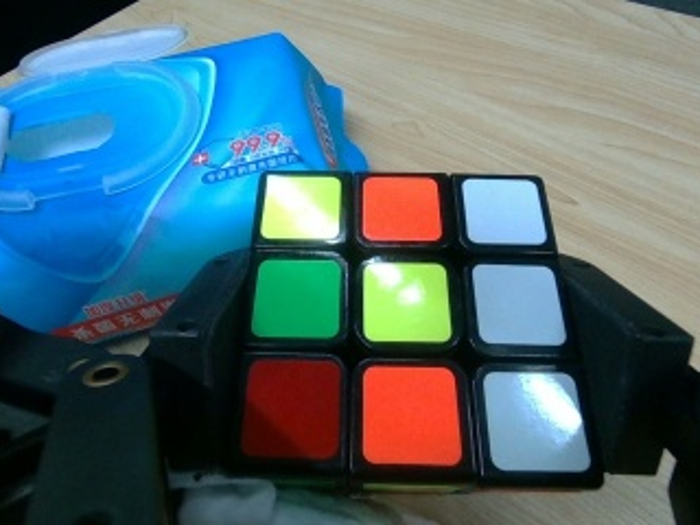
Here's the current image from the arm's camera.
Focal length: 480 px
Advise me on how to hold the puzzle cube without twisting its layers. Grip it squarely on two opposite sides with even, gentle pressure, and keep it level as you lift.
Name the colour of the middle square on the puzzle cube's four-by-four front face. Yellow-green, but the face is three-by-three.
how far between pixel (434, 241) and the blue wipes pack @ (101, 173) about 15.8 cm
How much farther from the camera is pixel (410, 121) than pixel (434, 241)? about 20.4 cm
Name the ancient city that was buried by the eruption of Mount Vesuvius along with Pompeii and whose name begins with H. Herculaneum was buried by the eruption of Vesuvius in AD 79.
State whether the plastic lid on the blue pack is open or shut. It's open.
